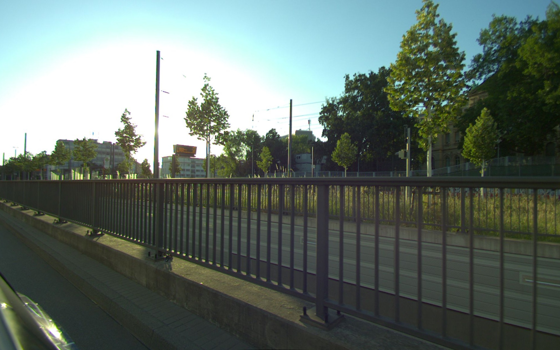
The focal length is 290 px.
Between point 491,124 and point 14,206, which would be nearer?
point 14,206

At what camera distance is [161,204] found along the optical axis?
46.5ft

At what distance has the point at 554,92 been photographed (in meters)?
23.6

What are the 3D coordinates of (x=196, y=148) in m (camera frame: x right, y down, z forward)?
(-5.78, -1.78, 21.17)

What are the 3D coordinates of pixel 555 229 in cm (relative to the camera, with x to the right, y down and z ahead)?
(504, 98, 524)

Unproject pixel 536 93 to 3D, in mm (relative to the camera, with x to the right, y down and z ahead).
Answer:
(24223, -7301, 26999)

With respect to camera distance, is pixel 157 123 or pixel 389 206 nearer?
pixel 389 206

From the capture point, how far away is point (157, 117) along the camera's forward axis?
1924cm

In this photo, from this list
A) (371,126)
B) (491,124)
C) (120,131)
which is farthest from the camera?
(371,126)

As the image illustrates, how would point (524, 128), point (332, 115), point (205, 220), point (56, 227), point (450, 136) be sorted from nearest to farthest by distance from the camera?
point (56, 227) < point (205, 220) < point (524, 128) < point (332, 115) < point (450, 136)

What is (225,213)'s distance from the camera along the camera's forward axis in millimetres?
10950

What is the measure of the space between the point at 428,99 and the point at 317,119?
143 feet

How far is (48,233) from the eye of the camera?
6833 millimetres

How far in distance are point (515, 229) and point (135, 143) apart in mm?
21823

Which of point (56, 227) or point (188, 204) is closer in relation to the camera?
point (56, 227)

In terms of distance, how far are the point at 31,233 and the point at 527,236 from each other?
11600mm

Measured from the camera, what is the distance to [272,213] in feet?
31.9

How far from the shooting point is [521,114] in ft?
92.7

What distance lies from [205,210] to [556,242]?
1027 centimetres

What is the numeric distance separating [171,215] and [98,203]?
28.3 feet

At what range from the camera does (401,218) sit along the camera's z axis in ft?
26.5

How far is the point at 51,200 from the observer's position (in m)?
7.52

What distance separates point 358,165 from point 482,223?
4307 centimetres
